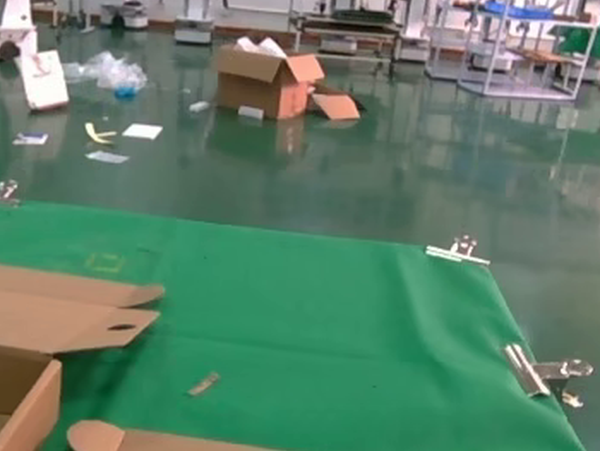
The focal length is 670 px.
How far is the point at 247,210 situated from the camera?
3040mm

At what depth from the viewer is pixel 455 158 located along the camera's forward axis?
4.14 meters

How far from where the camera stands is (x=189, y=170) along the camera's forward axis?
3.43 m

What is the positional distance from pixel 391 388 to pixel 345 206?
8.748 ft

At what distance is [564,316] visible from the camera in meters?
2.52

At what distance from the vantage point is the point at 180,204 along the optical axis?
298.2cm

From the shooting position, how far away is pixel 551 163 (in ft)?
14.14

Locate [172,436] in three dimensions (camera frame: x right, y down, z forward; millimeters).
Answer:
(-93, 153, 487)

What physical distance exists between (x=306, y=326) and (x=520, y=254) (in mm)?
2494

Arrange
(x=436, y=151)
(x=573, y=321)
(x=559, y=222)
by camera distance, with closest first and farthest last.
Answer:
1. (x=573, y=321)
2. (x=559, y=222)
3. (x=436, y=151)

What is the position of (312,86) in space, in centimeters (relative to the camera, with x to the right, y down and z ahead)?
(8.9, -101.4, 490.4)

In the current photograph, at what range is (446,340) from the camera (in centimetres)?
66.3

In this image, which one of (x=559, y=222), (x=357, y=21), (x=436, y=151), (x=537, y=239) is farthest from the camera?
(x=357, y=21)

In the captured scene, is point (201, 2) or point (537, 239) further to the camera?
point (201, 2)

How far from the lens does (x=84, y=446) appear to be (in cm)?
45.7

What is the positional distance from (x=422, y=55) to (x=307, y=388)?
6.66 m

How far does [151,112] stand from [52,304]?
3.93 meters

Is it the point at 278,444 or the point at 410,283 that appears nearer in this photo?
the point at 278,444

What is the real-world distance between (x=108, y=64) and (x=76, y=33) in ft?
6.07

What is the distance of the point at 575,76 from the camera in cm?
663.7

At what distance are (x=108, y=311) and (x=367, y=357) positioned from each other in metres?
0.24

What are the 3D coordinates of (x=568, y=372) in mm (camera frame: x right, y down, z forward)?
(241, 133, 634)
